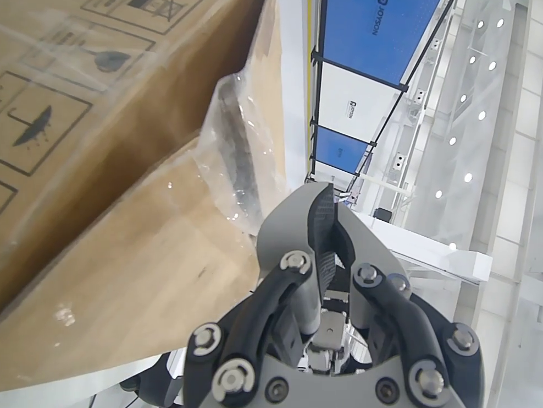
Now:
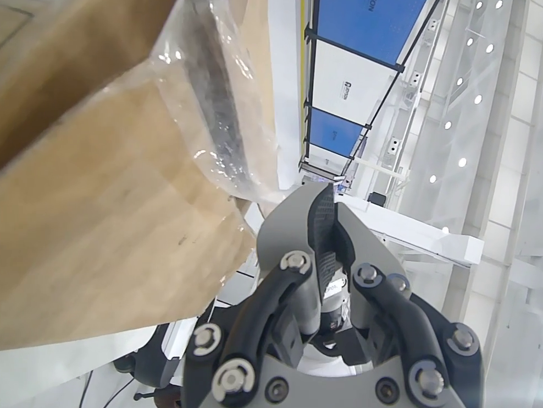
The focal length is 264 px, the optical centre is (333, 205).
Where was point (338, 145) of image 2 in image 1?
[343, 162]
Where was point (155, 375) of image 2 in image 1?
[160, 394]
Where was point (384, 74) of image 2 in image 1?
[388, 93]
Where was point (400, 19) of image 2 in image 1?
[403, 41]
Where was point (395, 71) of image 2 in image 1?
[400, 91]
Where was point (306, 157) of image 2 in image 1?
[312, 174]
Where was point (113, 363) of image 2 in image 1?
[120, 384]
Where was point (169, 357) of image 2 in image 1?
[174, 375]
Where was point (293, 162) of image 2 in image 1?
[299, 178]
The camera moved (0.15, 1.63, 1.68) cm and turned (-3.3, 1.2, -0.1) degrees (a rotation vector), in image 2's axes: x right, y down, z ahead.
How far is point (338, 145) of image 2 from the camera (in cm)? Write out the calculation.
Same point in image 1: (343, 162)
Lens distortion: small
Without the rotation = (343, 162) rotated by (3.3, -1.2, 0.1) degrees = (338, 146)
Parallax in y = 146 − 145 = 1 px, too small to triangulate
Depth by eye ≈ 524.8 cm
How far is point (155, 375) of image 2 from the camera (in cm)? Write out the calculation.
Same point in image 1: (160, 394)
Lens distortion: too large to triangulate
Depth by eye ≈ 154.7 cm
